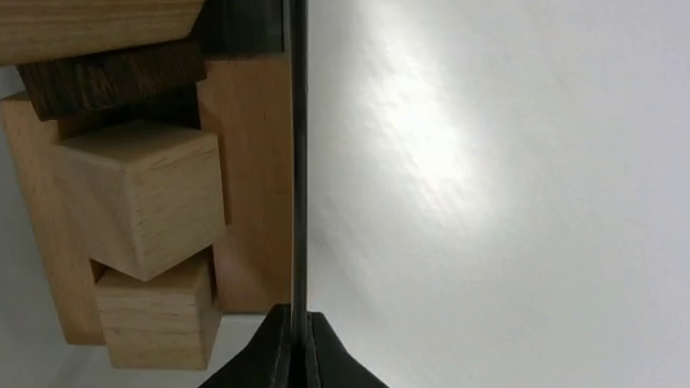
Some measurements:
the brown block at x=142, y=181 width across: 3.6 cm.
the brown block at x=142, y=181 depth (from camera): 10.9 cm.
